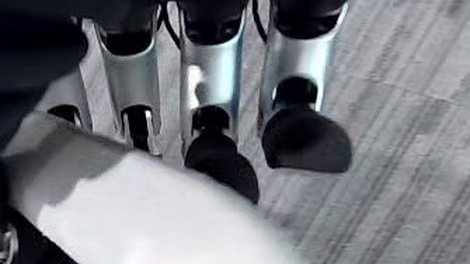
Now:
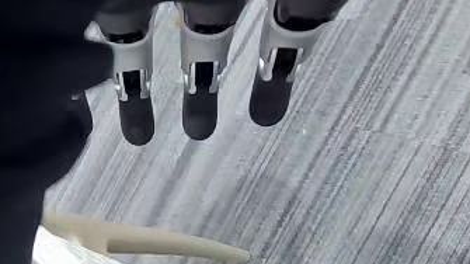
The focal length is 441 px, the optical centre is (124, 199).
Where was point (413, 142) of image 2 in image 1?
[343, 75]
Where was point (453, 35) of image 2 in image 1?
out of view
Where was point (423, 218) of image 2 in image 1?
hidden
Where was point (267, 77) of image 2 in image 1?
on the gripper
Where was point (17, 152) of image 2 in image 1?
on the gripper
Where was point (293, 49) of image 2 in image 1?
on the gripper
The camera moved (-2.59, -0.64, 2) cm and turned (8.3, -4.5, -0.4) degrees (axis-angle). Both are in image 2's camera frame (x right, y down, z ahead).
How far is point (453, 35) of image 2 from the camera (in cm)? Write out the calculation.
In image 1: out of view, so can't triangulate
Estimated depth ≈ 53.8 cm
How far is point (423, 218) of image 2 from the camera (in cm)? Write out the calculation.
In image 1: hidden, so can't triangulate
Estimated depth ≈ 50.2 cm
